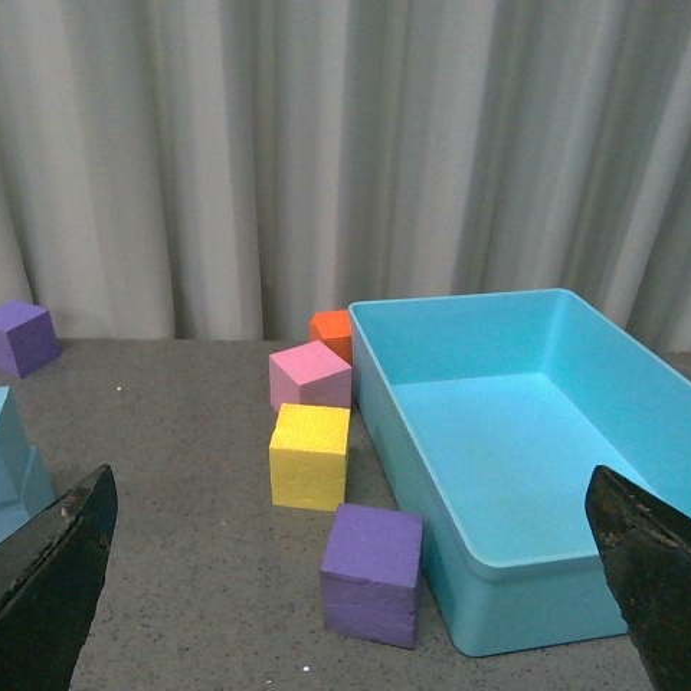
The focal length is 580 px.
[request] Looking at the gripper, is the purple cube @ column 370, row 567 off to its left or its right?
[reply] Right.
[request] What's the along-axis gap between the gripper tips and the purple cube @ column 370, row 567?
[reply] 158 millimeters.
[request] Hand frame: the purple cube @ column 370, row 567's up/down offset from the tool axis?
[reply] Down by 216 millimeters.
